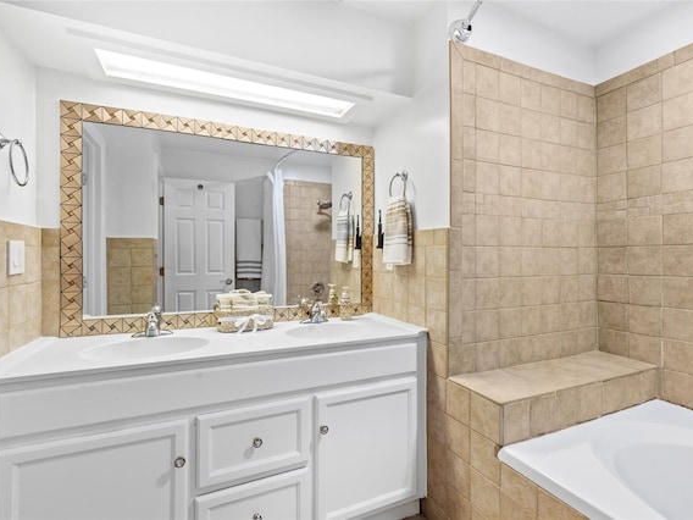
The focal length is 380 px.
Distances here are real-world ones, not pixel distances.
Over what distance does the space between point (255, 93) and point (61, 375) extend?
5.00 ft

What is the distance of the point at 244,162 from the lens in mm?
2080

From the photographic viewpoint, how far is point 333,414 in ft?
5.39

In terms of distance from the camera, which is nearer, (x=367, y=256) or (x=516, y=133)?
(x=516, y=133)

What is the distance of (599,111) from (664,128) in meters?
0.40

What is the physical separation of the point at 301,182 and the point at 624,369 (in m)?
1.99

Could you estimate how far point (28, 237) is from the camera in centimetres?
158

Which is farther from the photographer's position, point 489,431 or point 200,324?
point 200,324

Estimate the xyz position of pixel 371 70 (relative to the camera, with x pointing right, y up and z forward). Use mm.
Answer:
(130, 971, 1916)

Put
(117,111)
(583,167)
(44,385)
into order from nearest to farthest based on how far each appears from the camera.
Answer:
(44,385) → (117,111) → (583,167)

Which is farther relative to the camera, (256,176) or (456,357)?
(256,176)

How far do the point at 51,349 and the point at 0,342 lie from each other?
175 mm

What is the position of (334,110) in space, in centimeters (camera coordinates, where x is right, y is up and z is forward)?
(-6, 87, 218)

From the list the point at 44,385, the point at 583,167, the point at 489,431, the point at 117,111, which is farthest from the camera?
the point at 583,167

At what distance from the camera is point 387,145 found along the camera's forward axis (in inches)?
89.0

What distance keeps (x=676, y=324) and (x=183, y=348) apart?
94.3 inches

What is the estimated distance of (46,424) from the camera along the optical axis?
1232 millimetres

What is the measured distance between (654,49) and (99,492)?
10.3 feet

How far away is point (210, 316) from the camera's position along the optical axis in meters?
1.98

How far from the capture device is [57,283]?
1.72 m

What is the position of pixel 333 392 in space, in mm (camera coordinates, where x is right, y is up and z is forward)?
(-54, -580, 1647)

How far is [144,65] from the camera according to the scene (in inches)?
69.2

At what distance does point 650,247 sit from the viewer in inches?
76.2
